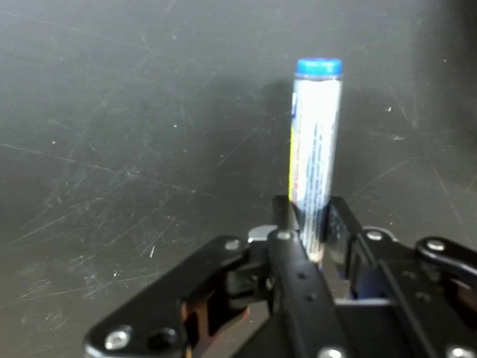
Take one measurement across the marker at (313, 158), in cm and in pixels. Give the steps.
Physical size ≈ 1.8 cm
Edge pixels: (290, 156), (333, 161)
Size in the image = √((333 - 290)² + (161 - 156)²) = 43 px
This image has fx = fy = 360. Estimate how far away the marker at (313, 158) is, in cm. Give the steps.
Depth = focal length × physical size / size in the image = 360 × 1.8 / 43 = 15.1 cm
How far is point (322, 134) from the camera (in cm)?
14.7
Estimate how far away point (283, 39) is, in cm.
17.4
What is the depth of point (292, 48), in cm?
17.5
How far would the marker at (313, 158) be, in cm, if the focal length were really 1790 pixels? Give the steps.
Depth = focal length × physical size / size in the image = 1790 × 1.8 / 43 = 74.9 cm
